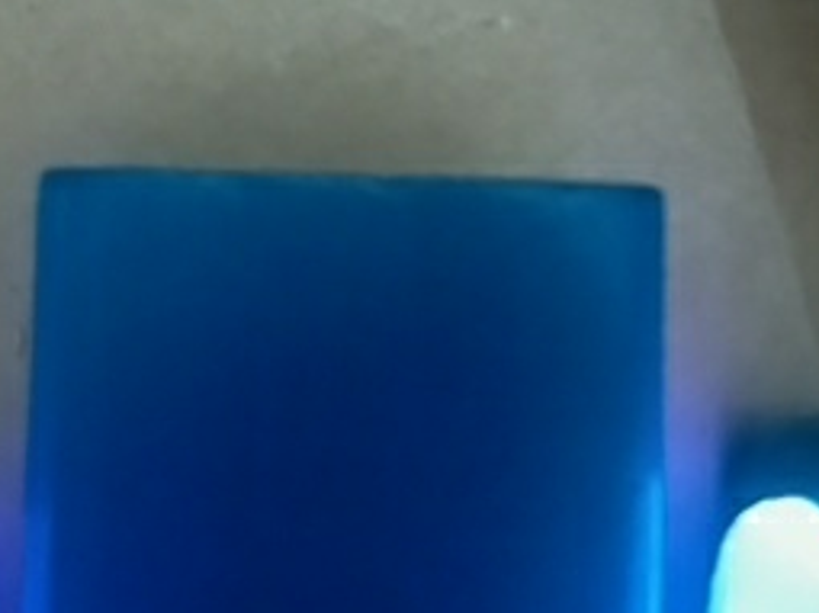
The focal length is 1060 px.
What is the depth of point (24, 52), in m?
0.065
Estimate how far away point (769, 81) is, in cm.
6.3
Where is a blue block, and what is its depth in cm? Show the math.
Pixel: (342, 450)
Endpoints: (29, 537), (658, 553)
Size in the image = sqrt((658 - 29)^2 + (553 - 537)^2) = 629 px
Actual size: about 3.0 cm
Depth = focal length * actual size / size in the image = 1060 * 3.0 / 629 = 5.1 cm
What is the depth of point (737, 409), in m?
0.064
